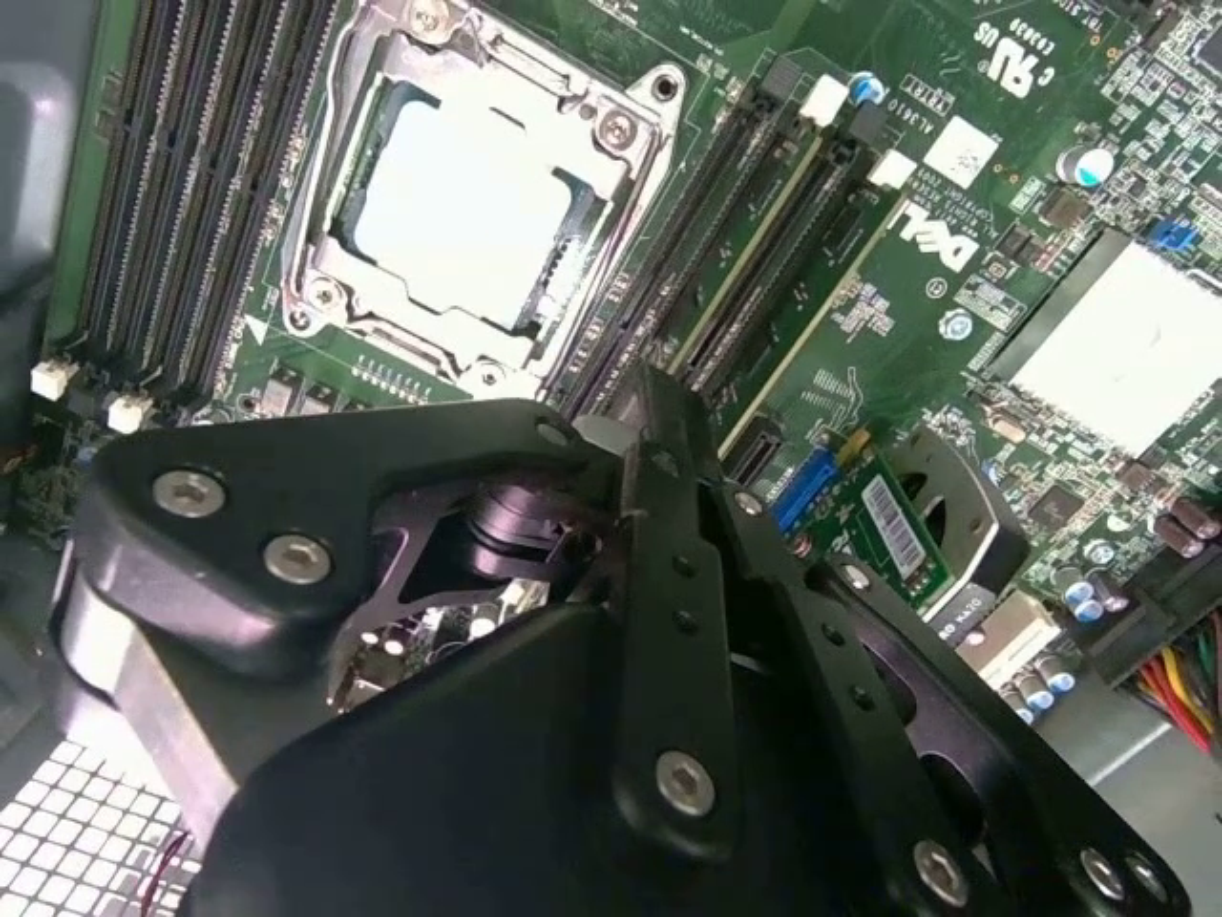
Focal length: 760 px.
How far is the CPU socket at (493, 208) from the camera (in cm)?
17.9
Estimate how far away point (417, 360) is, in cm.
20.1
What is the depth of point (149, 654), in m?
0.07
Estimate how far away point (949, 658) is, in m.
0.11
